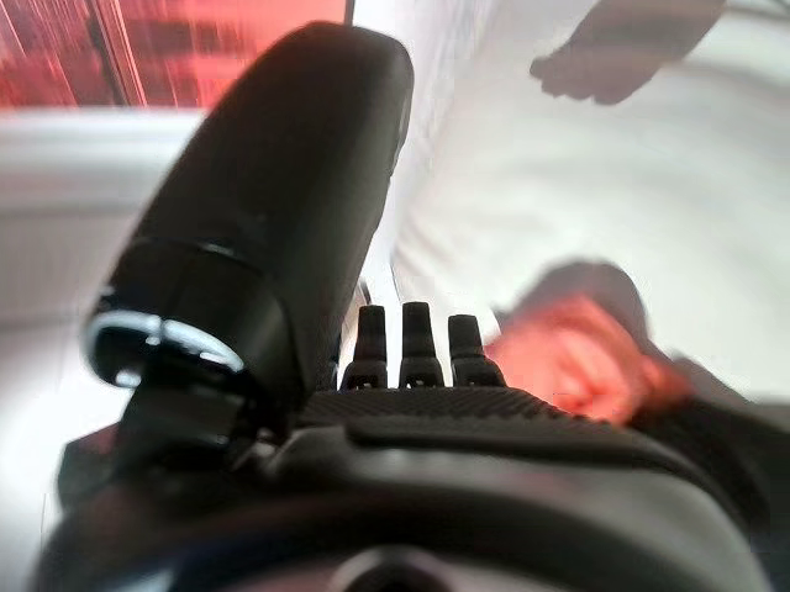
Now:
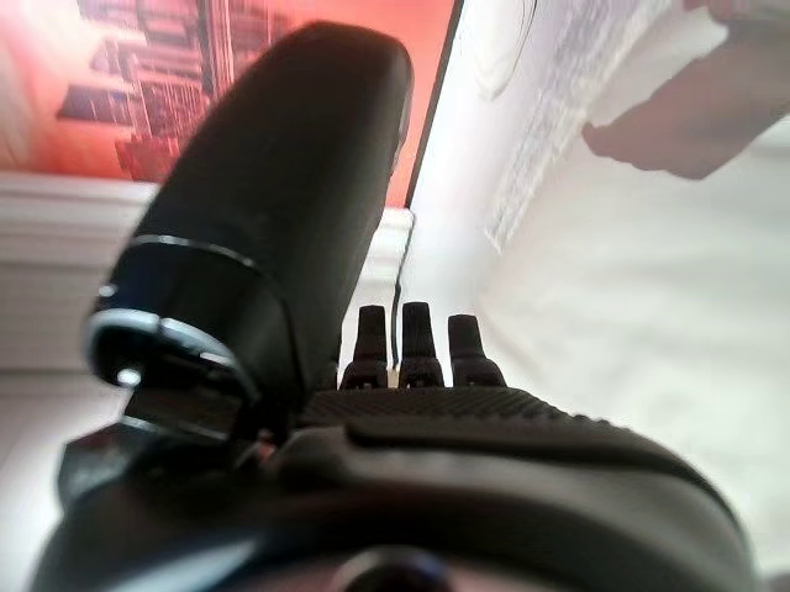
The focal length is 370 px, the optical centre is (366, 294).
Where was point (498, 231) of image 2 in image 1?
[431, 117]
